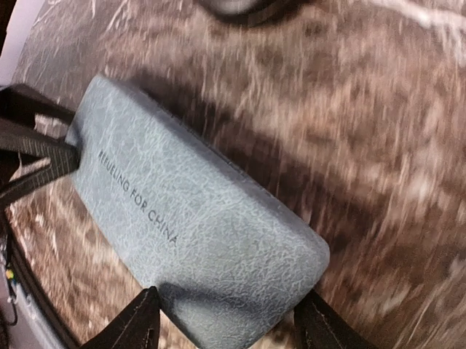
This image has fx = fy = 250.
Operator: How far forward until the jaws are level with the grey-blue case at [198, 232]? Measure in mm.
Robot: 7 millimeters.
Operator: What left-right and up-down translation of the end effector aligns it with the grey-blue case at [198, 232], leaving depth alone? Measure in mm.
Robot: Left 10 millimeters / up 32 millimeters.
